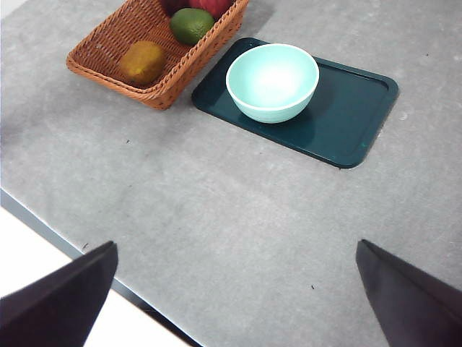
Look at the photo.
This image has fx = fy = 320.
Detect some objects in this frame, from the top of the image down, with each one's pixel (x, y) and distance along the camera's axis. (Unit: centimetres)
1. yellow fruit: [188, 25], 50.6 cm
2. brown wicker basket: [96, 58], 52.8 cm
3. yellow fruit: [144, 61], 48.5 cm
4. mint green bowl: [270, 83], 47.5 cm
5. dark green tray: [348, 107], 45.1 cm

